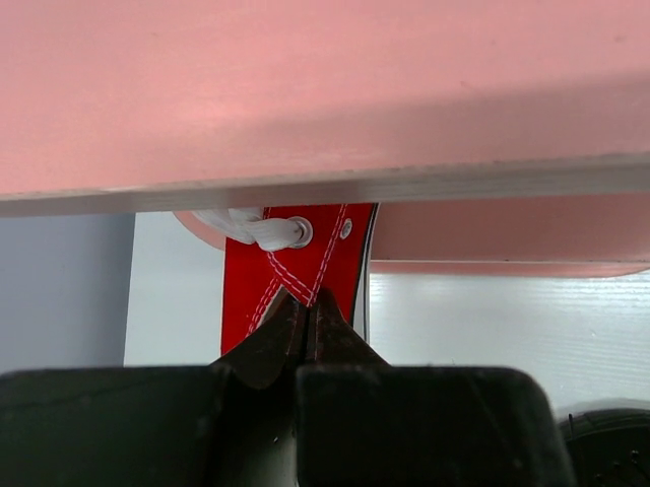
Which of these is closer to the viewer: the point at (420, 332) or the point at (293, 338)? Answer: point at (293, 338)
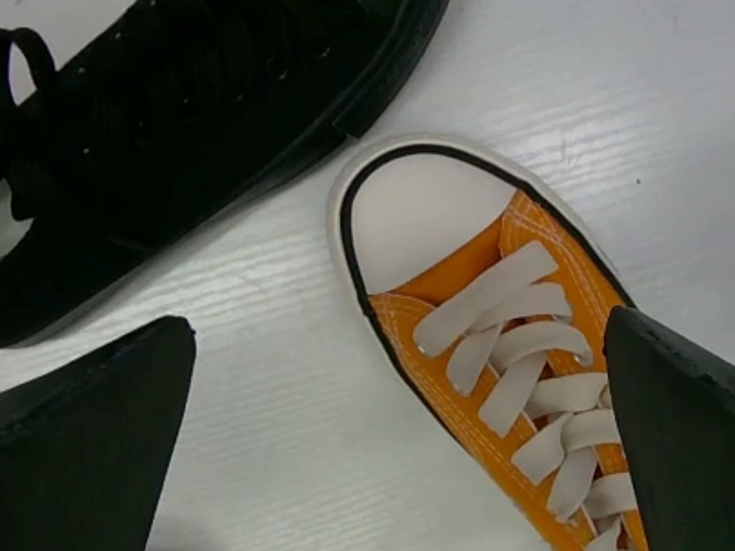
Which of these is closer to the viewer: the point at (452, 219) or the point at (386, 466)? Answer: point at (452, 219)
